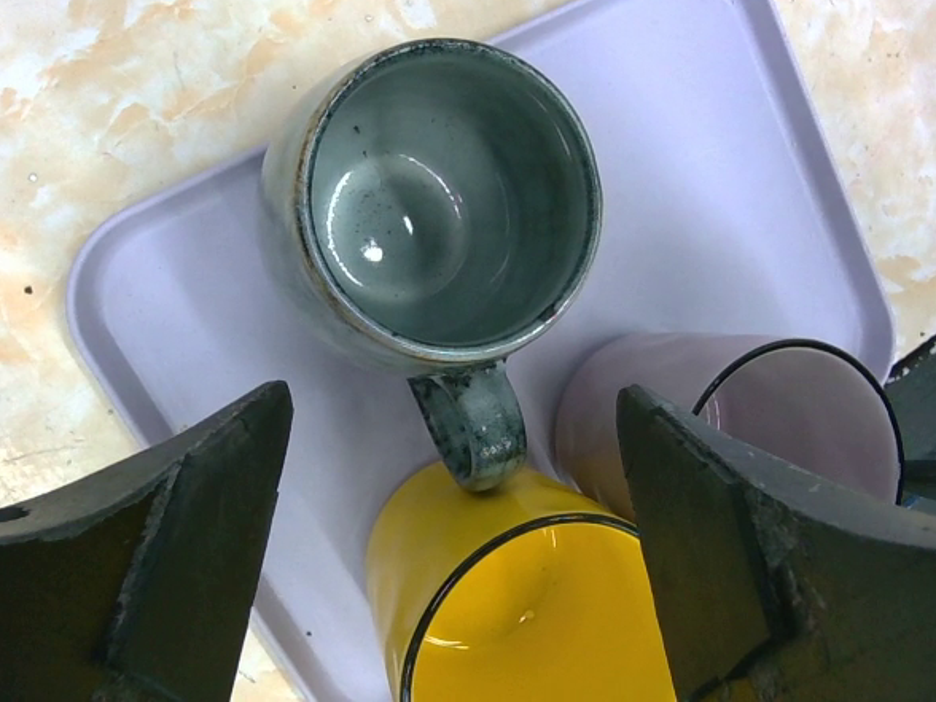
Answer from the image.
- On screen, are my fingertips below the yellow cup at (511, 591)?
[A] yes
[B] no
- [B]
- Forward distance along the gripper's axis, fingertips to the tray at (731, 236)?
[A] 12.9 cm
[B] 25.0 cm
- [A]
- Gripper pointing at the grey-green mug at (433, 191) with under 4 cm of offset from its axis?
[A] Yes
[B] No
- [A]
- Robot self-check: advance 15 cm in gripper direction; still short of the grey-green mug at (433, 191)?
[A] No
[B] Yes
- [A]
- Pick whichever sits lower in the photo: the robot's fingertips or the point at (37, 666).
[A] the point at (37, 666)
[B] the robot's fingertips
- [A]
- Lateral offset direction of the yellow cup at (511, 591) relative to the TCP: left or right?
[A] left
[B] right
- [B]
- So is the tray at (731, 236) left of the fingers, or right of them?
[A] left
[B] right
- [B]
